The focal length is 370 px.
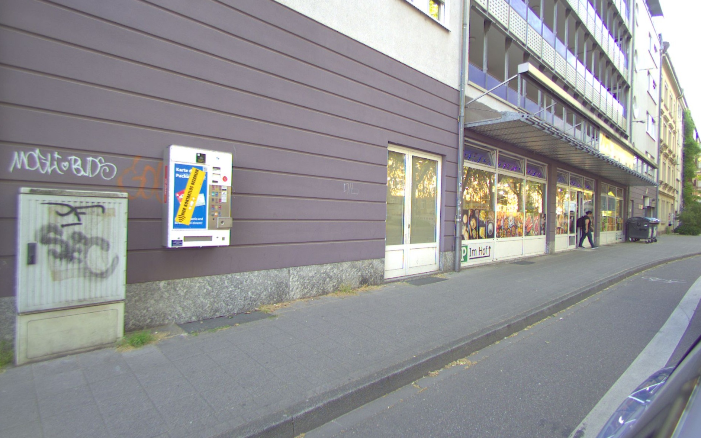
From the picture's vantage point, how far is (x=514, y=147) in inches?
404

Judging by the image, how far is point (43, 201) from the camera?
295 cm

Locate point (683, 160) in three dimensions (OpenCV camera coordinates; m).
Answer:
(37.90, -6.41, 42.61)

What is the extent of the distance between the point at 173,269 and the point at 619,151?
612 inches

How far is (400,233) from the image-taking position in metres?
7.14

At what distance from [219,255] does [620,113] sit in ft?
75.3

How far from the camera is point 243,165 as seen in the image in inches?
181

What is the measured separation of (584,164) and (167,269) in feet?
55.8

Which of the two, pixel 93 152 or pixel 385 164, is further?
pixel 385 164

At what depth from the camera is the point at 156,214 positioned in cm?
391

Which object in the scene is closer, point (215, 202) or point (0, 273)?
point (0, 273)

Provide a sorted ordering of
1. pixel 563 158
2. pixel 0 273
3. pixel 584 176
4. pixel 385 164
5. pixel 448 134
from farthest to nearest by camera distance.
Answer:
pixel 584 176 → pixel 563 158 → pixel 448 134 → pixel 385 164 → pixel 0 273

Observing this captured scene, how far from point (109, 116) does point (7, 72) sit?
780 mm

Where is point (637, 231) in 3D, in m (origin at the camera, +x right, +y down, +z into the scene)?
(16.16, 0.64, 21.12)

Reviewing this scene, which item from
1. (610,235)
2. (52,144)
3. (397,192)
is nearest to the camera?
(52,144)

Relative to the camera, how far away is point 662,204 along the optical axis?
30651 mm

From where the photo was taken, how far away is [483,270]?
846cm

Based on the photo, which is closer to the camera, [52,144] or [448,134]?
[52,144]

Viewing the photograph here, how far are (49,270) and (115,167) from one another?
1090mm

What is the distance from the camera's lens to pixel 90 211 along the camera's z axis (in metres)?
3.22

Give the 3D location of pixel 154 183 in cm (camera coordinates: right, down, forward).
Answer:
(-208, -36, 388)

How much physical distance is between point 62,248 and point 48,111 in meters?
1.22

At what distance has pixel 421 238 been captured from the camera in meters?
7.63
